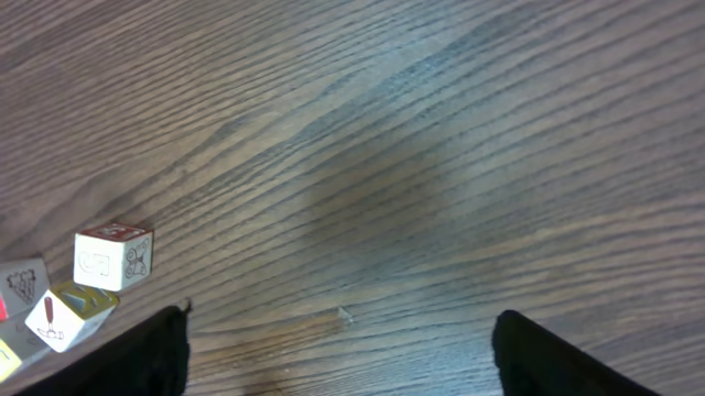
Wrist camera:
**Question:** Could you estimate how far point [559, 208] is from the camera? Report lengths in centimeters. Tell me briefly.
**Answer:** By my estimate, point [559, 208] is 19.7 cm from the camera.

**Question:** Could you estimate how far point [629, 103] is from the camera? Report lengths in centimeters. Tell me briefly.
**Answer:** By my estimate, point [629, 103] is 18.5 cm from the camera.

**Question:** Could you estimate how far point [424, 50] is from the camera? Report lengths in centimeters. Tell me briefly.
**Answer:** By my estimate, point [424, 50] is 19.4 cm from the camera.

